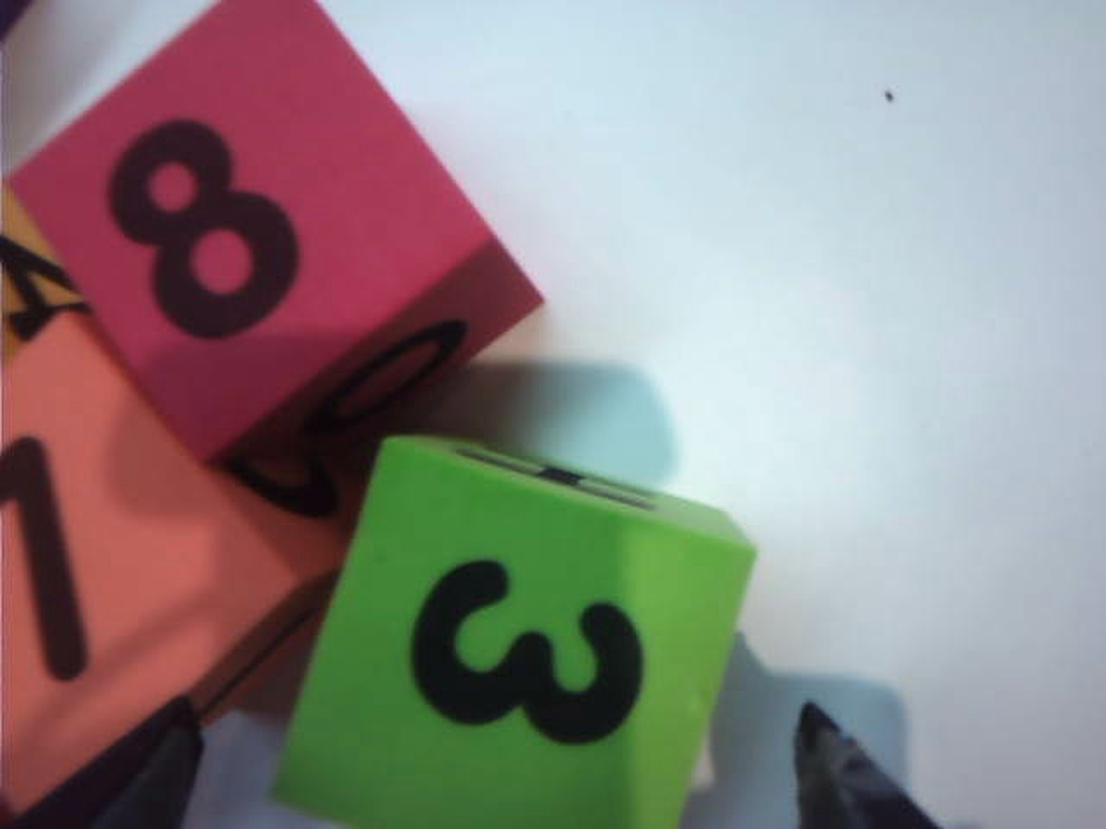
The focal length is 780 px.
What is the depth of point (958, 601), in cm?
14.1
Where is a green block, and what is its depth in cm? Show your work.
Location: (524, 646)
Edges: (329, 611), (710, 714)
Size in pixels = sqrt((710 - 329)^2 + (714 - 611)^2) = 395 px
Physical size ≈ 5.0 cm
Distance from the camera = focal length * physical size / size in pixels = 780 * 5.0 / 395 = 9.9 cm
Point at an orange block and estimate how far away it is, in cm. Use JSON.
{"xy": [156, 579], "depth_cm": 10.4}
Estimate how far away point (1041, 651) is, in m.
0.139
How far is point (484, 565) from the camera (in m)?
0.100
